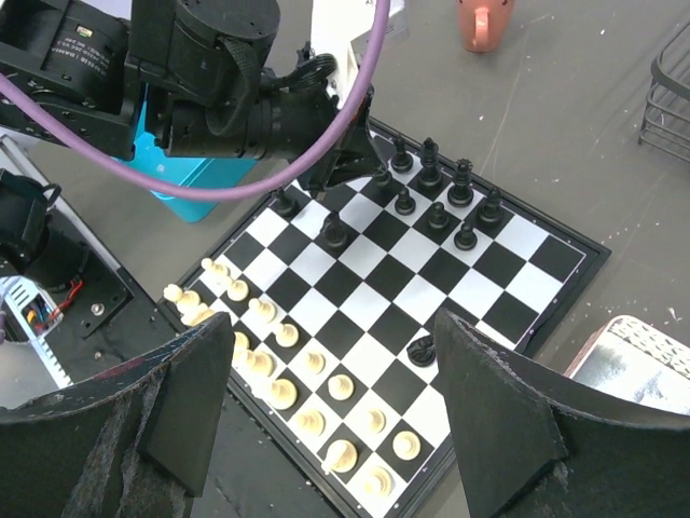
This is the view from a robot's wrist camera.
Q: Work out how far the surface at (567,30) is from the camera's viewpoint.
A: 51.1 cm.
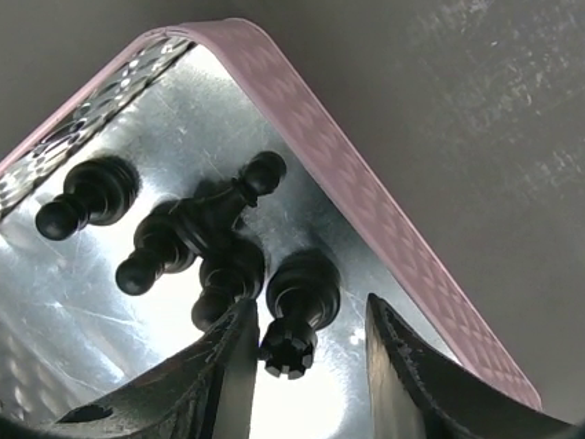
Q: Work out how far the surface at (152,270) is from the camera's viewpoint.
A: 15.5 cm.
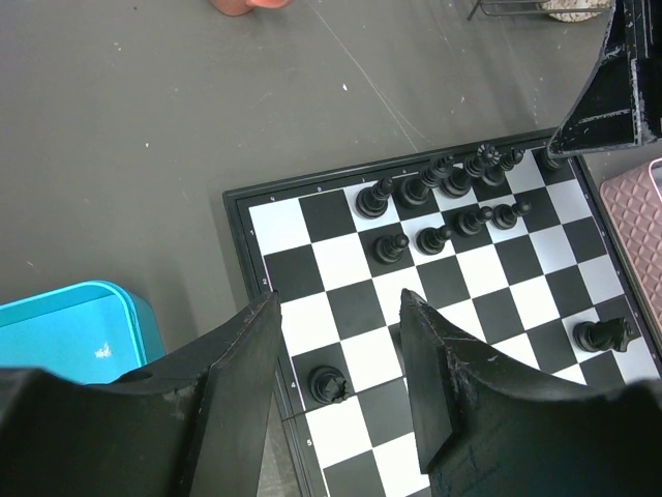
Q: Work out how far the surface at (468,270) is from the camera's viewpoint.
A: 31.0 cm.
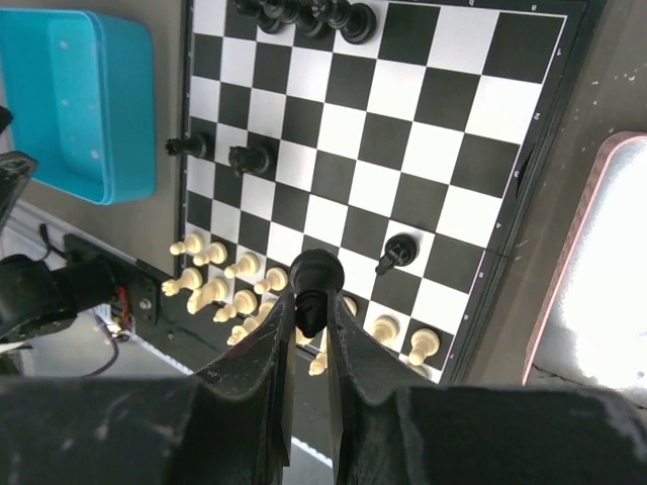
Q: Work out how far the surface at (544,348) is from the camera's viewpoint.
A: 28.6 cm.
